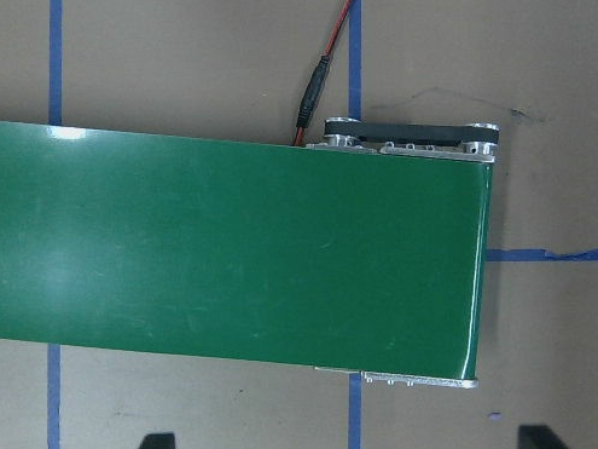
In this image, the depth of point x=202, y=288 is roughly 388 mm.
The distance from the camera to point x=71, y=349 is 452 mm.
Point x=58, y=375 is at a depth of 452 mm.
Measured from the camera, point x=247, y=426 sits behind point x=90, y=268 by 61 mm.
The distance between the camera and point x=93, y=266 comes out to 390 mm.
The distance from the camera to point x=414, y=205 is 384 mm.
As the crow flies, point x=93, y=266 to point x=58, y=375 is 123 mm.
